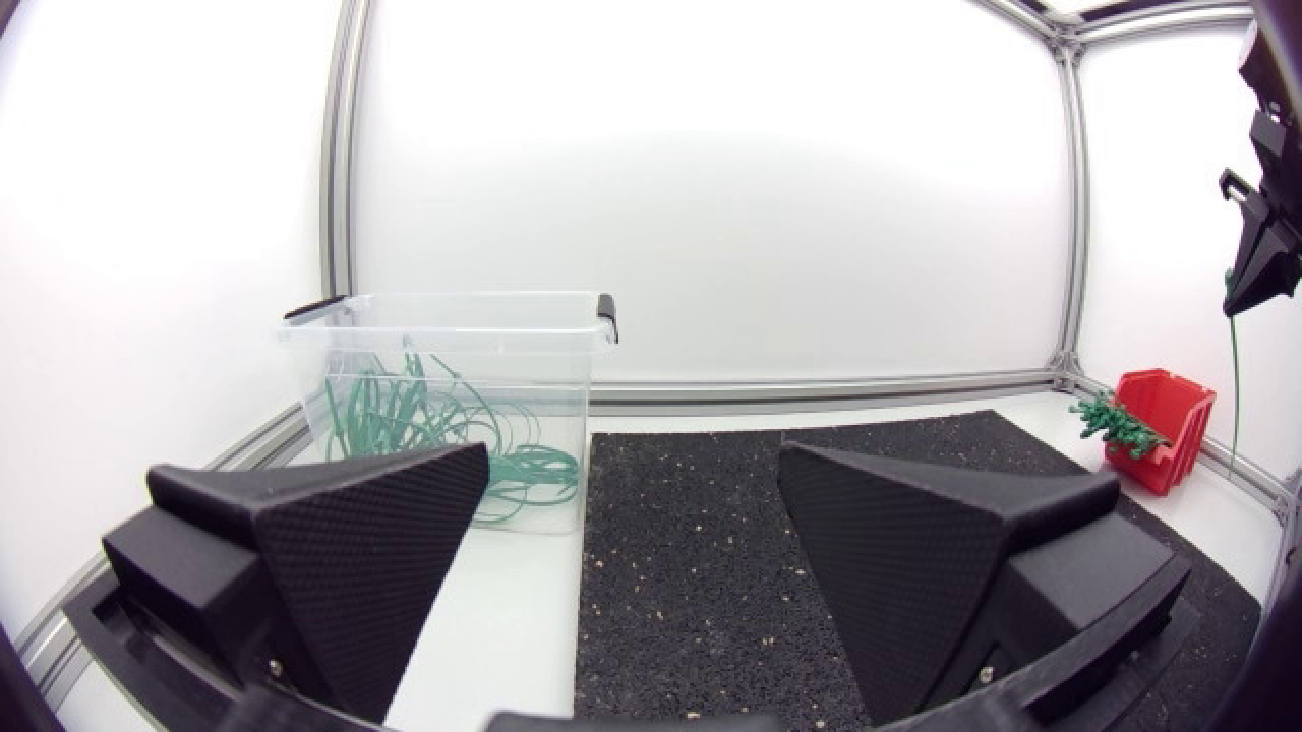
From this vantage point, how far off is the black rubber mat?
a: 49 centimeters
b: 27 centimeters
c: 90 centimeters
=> b: 27 centimeters
